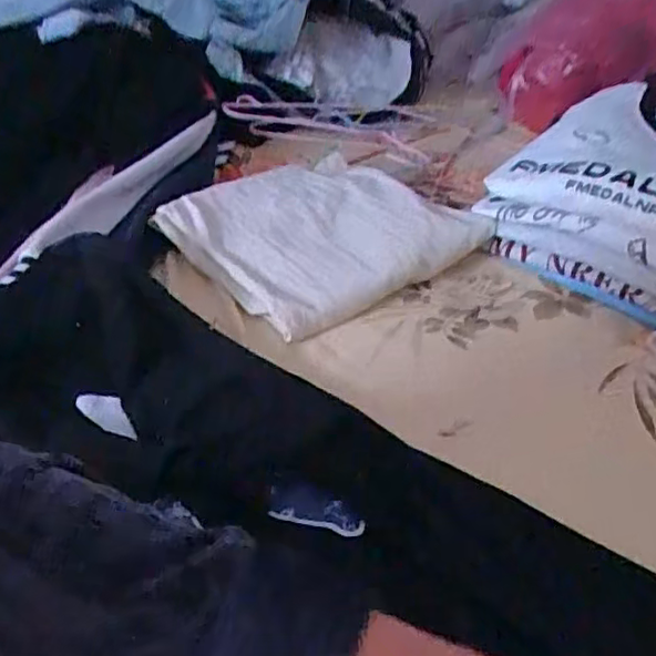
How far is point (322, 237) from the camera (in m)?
0.728
